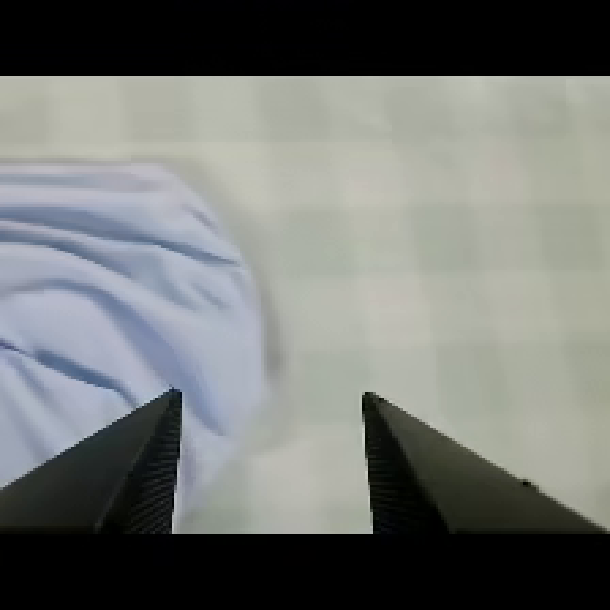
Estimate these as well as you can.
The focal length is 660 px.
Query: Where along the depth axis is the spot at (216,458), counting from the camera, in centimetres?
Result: Approximately 34.0 cm
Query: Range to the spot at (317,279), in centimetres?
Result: Approximately 36.2 cm
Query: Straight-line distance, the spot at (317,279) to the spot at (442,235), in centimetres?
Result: Approximately 7.8 cm
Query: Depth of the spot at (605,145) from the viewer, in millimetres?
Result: Approximately 399 mm
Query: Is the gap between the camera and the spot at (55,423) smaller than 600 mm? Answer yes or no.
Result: Yes
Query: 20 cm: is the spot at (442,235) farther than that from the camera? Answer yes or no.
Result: Yes
